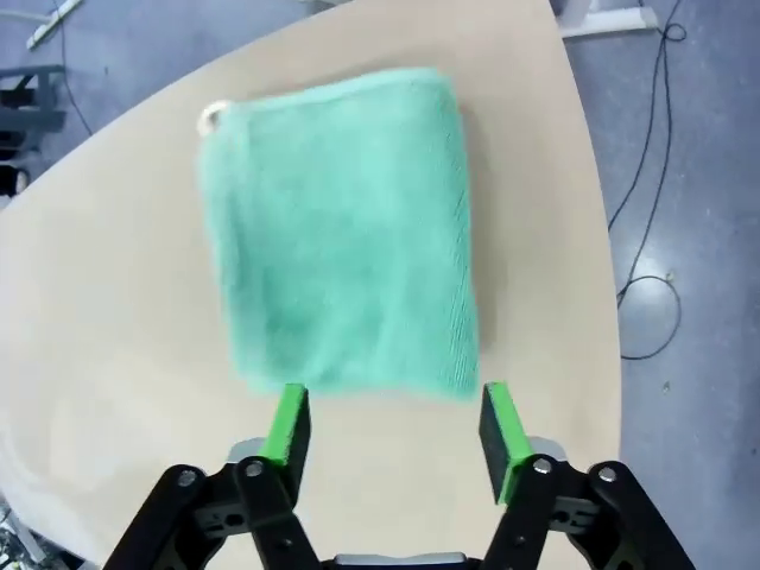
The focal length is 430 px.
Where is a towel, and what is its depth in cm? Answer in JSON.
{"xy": [344, 226], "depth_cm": 22.7}
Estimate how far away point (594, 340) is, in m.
0.241
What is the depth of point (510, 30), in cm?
20.6
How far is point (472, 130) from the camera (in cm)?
22.8
